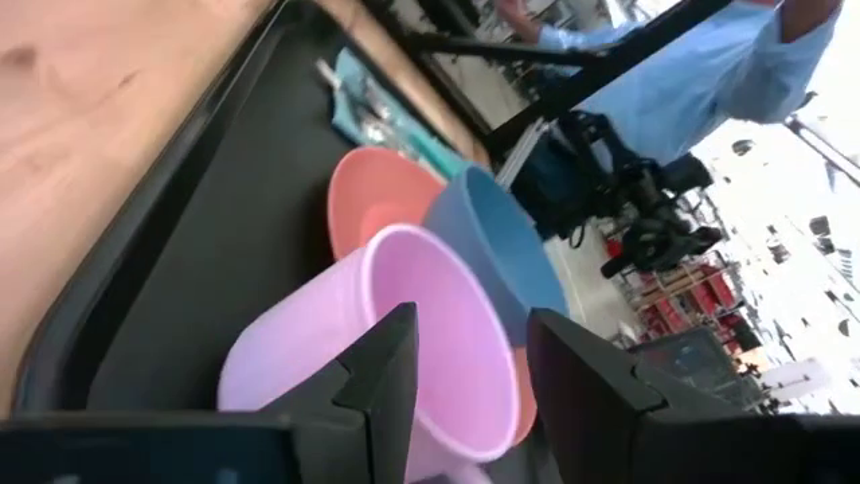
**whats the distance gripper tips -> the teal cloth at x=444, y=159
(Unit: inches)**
15.7

